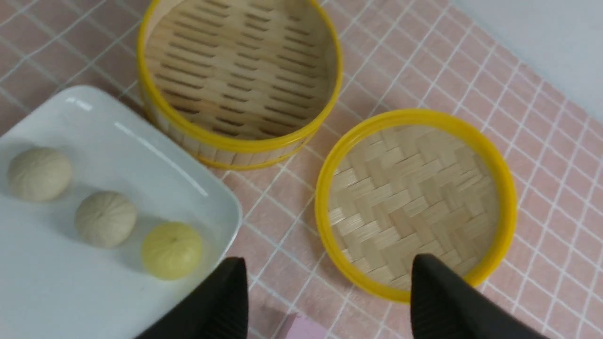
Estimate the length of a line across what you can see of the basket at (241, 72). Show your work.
Real span ~ 21.3 cm
Edges: (139, 84), (340, 84)
Span in the image = 340 - 139 = 201 px
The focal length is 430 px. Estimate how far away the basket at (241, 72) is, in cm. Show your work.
Depth = focal length * real span / span in the image = 430 * 21.3 / 201 = 45.6 cm
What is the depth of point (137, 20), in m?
0.52
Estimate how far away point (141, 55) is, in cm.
43.5
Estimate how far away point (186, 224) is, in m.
0.43
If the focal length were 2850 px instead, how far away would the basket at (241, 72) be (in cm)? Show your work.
Depth = focal length * real span / span in the image = 2850 * 21.3 / 201 = 302.0 cm
